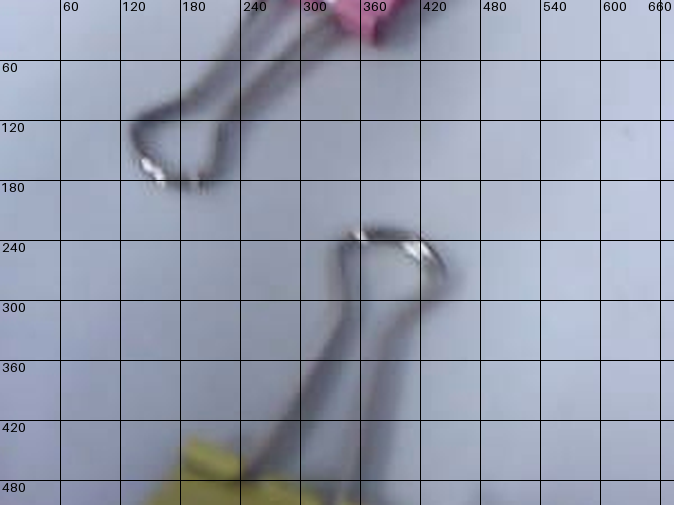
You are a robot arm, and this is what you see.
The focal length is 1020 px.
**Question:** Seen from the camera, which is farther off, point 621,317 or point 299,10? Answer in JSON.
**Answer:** {"value": "point 299,10"}

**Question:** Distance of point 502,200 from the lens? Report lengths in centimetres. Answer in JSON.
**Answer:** {"value_cm": 12.8}

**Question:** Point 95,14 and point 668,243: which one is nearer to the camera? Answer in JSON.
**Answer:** {"value": "point 668,243"}

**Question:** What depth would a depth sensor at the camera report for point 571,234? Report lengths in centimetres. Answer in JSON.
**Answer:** {"value_cm": 12.6}

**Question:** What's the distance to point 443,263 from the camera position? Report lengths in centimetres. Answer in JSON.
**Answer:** {"value_cm": 12.5}

